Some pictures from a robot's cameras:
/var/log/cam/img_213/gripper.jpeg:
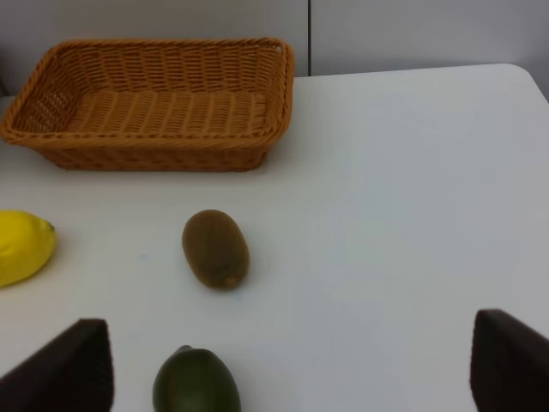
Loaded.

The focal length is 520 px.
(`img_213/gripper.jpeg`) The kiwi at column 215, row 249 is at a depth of 0.421 metres.
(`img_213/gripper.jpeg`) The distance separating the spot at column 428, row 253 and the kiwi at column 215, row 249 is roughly 0.190 metres.
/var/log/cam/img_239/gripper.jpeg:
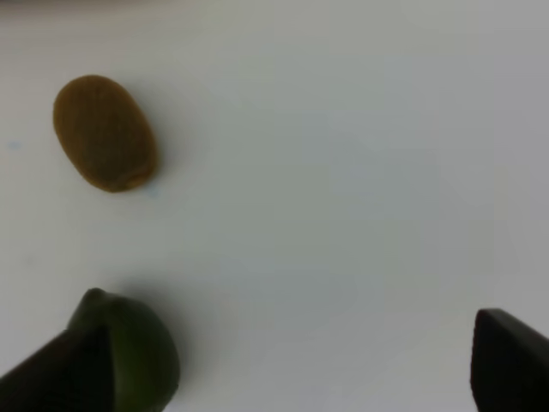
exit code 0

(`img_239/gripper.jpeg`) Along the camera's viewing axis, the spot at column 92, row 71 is 0.372 metres out.
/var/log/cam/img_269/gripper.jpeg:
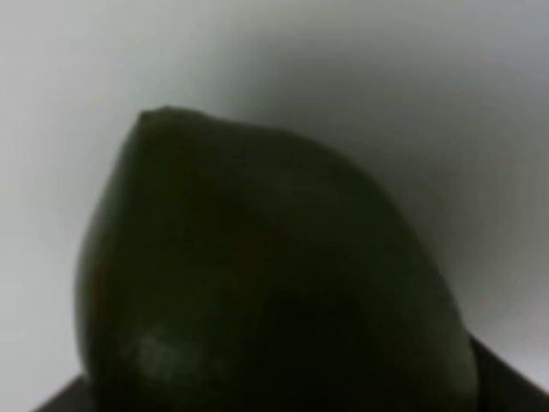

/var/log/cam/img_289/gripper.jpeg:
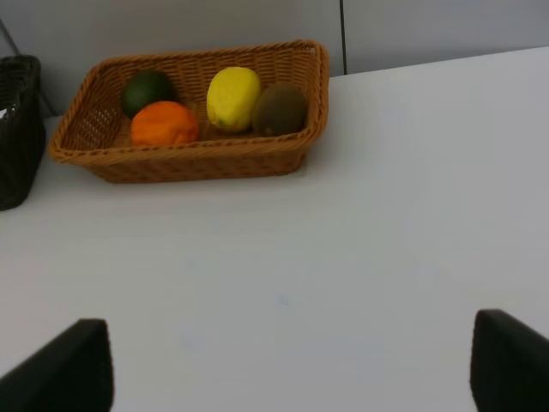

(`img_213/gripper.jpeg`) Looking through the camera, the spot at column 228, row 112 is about 0.624 metres away.
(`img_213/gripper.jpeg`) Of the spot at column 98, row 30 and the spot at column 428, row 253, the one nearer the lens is the spot at column 428, row 253.
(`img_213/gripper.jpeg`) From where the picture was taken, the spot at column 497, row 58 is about 0.669 metres away.
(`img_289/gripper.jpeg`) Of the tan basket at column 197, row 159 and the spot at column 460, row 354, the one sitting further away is the tan basket at column 197, row 159.
